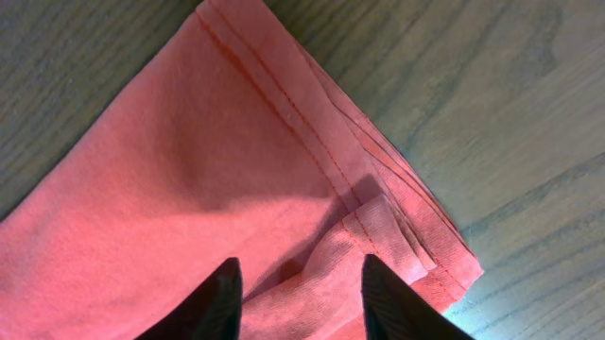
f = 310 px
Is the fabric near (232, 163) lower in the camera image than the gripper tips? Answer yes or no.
No
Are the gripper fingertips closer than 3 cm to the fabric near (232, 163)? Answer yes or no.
No
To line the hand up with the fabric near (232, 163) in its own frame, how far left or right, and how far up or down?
2.6 cm to the left; 2.3 cm up
